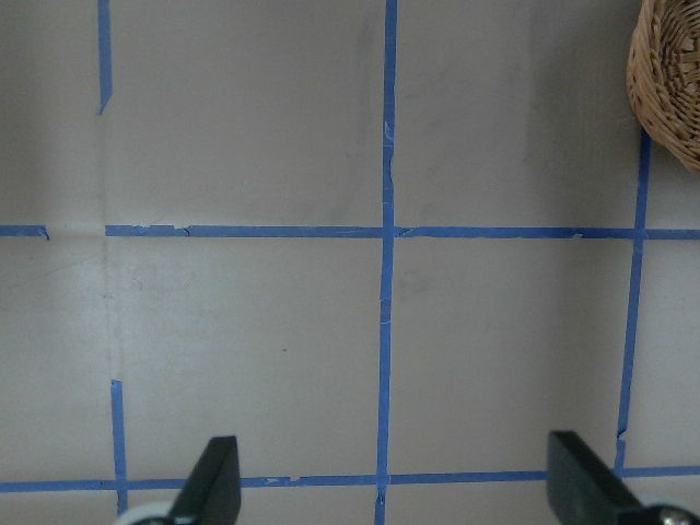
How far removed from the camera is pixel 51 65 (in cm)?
42.6

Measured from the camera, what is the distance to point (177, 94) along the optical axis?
0.435m

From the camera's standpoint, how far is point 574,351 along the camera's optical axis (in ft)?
1.594

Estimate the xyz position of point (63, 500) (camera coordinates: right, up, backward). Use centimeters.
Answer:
(-27.1, -22.3, -47.5)

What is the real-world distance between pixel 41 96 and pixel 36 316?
191mm

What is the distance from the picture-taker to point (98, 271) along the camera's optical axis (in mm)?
450

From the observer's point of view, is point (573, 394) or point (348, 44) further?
point (573, 394)

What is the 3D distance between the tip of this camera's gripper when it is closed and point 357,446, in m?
0.345

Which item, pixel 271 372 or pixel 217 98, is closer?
pixel 217 98

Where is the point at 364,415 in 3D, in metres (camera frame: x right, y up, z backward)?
(0.012, -0.144, -0.481)

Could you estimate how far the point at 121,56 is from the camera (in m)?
0.429

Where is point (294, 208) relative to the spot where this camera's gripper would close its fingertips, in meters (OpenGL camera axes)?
(-0.063, 0.106, -0.293)

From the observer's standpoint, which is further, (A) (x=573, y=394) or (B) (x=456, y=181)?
(A) (x=573, y=394)

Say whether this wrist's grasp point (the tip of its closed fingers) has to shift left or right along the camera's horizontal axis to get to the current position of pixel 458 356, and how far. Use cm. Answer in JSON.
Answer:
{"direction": "right", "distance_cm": 8.9}

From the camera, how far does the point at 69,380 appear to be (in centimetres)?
46.1

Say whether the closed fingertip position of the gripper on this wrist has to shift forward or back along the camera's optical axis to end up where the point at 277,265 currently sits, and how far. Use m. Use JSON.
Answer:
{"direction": "forward", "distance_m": 0.298}

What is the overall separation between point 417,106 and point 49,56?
0.315m

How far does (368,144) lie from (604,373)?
0.314 m

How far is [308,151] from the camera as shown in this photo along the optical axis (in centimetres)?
44.7

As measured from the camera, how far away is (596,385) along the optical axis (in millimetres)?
492

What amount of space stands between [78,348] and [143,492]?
15.0 cm

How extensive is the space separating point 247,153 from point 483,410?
325 mm

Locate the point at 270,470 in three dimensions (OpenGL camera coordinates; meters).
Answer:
(-0.077, -0.198, -0.483)

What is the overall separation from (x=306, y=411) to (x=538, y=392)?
22.3 centimetres

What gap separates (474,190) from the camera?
0.460m
